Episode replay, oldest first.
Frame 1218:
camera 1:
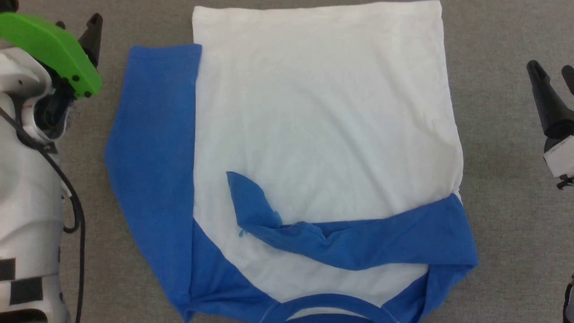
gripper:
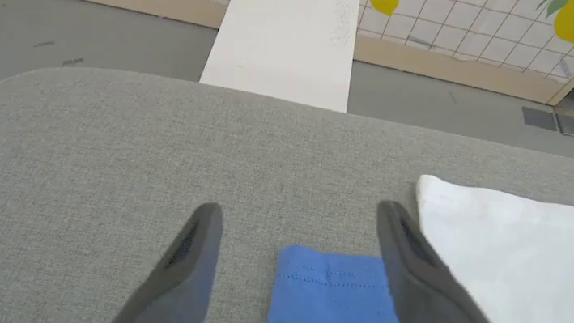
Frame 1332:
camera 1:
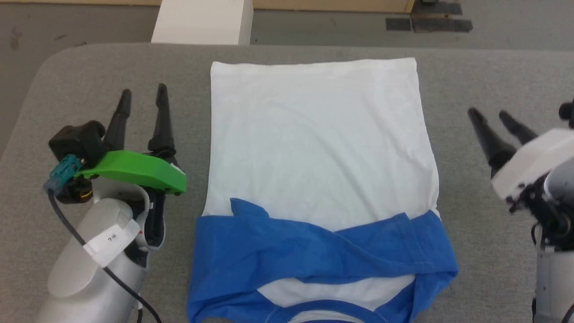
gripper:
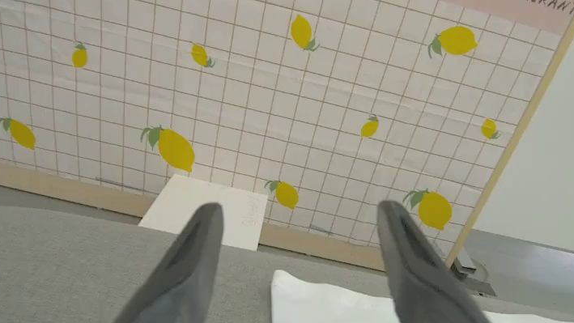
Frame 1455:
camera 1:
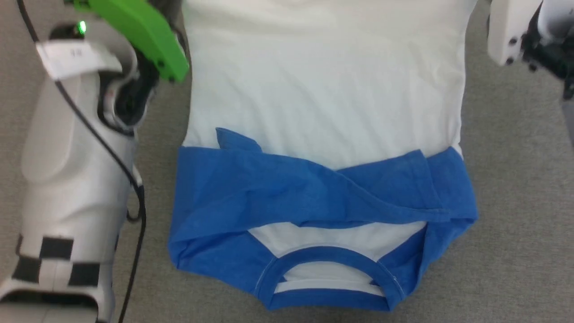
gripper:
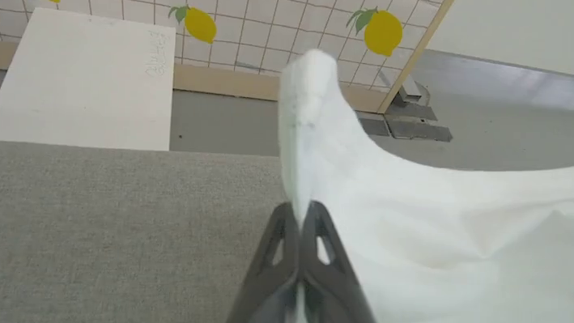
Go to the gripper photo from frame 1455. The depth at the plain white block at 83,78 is fifty-eight centimetres.
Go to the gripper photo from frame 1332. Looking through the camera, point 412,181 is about eighty-eight centimetres away.
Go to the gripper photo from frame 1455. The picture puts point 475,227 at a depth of twenty-four centimetres.
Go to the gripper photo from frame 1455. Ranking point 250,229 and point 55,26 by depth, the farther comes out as point 55,26.
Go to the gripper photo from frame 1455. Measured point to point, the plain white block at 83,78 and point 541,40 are one hundred twelve centimetres apart.
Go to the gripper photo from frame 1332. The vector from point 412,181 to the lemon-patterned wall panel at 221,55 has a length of forty-eight centimetres.
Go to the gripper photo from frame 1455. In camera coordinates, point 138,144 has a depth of fifty-four centimetres.
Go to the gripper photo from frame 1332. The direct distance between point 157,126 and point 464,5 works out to sixty-four centimetres.
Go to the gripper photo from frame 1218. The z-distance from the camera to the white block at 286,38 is sixty-seven centimetres.
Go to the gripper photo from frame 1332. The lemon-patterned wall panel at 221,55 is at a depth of seventy-eight centimetres.
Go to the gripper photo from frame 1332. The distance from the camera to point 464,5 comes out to seventy-three centimetres.
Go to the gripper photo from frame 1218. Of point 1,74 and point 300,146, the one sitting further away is point 1,74.
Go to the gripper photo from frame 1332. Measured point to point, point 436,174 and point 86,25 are seventy-seven centimetres apart.
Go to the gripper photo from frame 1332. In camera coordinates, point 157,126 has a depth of eighty-six centimetres.
